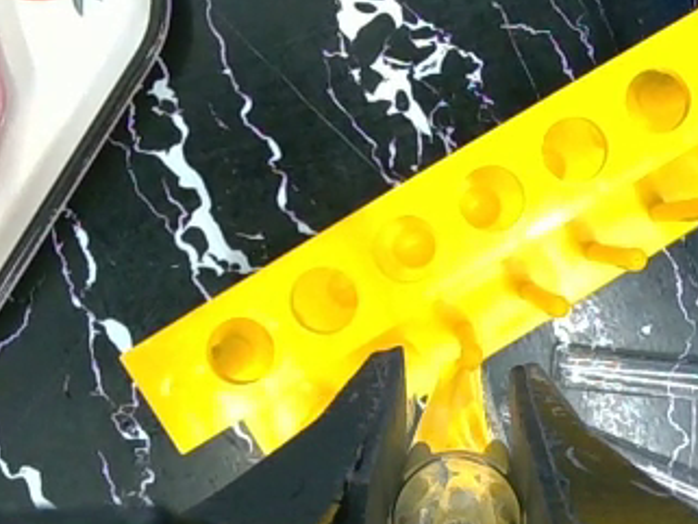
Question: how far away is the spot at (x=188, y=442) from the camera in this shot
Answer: The spot at (x=188, y=442) sits about 286 millimetres away.

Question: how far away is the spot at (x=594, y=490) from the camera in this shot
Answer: The spot at (x=594, y=490) sits about 83 millimetres away.

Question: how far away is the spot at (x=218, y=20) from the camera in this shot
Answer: The spot at (x=218, y=20) sits about 374 millimetres away.

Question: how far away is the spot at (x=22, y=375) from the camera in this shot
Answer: The spot at (x=22, y=375) sits about 386 millimetres away.

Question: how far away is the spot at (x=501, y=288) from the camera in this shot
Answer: The spot at (x=501, y=288) sits about 337 millimetres away.

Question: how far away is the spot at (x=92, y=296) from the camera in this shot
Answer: The spot at (x=92, y=296) sits about 382 millimetres away.

